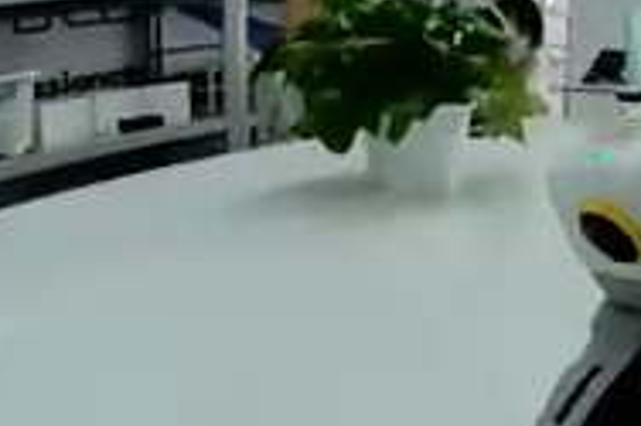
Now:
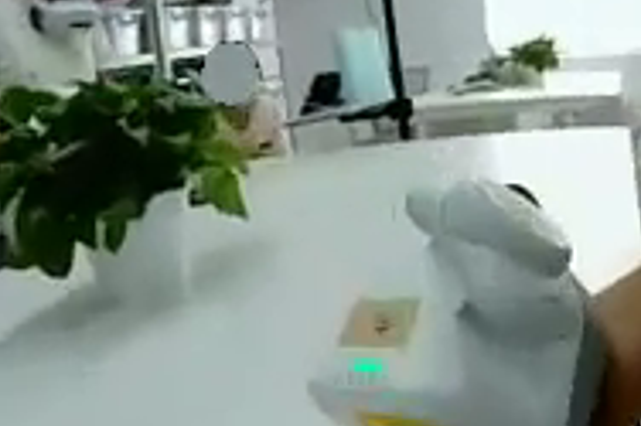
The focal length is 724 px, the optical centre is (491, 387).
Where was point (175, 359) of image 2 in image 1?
[431, 240]
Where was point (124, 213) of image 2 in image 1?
[411, 111]
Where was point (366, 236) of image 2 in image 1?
hidden
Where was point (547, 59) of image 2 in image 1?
out of view
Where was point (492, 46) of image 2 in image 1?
out of view
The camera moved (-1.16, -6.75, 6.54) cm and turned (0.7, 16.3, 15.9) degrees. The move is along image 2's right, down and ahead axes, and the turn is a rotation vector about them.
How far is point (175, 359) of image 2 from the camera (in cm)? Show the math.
In image 1: (431, 240)
Lens distortion: too large to triangulate
Estimated depth ≈ 63.2 cm
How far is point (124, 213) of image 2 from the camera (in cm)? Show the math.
In image 1: (411, 111)
Lens distortion: too large to triangulate
Estimated depth ≈ 73.9 cm
